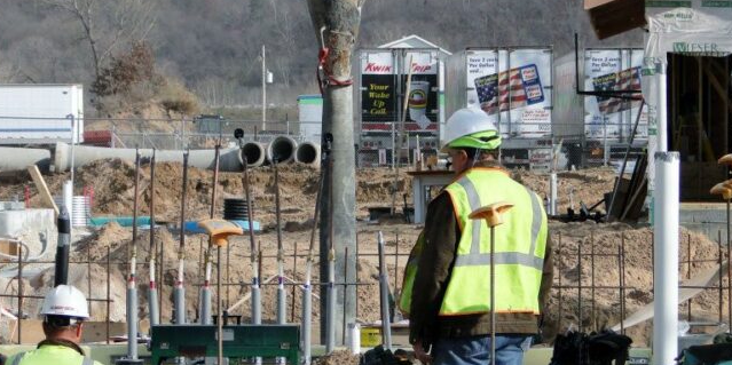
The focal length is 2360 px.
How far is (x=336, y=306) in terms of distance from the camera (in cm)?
1641

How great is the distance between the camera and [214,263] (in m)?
26.0

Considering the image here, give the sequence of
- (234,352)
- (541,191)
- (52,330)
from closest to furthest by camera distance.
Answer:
(52,330), (234,352), (541,191)

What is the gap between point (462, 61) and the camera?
2409 inches

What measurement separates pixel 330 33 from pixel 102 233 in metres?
15.5

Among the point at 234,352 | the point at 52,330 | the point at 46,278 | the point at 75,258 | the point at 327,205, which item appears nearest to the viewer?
the point at 52,330

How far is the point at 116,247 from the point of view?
98.4ft

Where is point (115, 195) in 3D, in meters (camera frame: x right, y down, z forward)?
(-5.43, 0.27, 51.02)

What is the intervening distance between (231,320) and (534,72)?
43698 mm

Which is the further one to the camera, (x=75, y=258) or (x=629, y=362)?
(x=75, y=258)

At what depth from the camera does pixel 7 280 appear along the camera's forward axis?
1013 inches

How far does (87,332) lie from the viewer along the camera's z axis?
1990cm

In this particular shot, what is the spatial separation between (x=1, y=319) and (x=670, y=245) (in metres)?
9.90

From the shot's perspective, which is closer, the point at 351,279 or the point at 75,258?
the point at 351,279

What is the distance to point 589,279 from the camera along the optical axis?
25.2m

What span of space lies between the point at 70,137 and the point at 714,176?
39075 mm

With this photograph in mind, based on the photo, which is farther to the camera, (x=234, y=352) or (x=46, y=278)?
(x=46, y=278)

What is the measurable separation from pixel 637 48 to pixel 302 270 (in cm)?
3837

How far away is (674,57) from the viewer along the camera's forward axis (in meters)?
33.0

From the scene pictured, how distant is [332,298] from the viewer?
48.3ft

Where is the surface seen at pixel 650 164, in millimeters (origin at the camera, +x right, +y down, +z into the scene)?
(3430, -221, 28568)

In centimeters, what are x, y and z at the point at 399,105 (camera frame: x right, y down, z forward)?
(86, -200, 6153)

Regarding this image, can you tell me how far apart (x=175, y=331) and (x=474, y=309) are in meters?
3.24
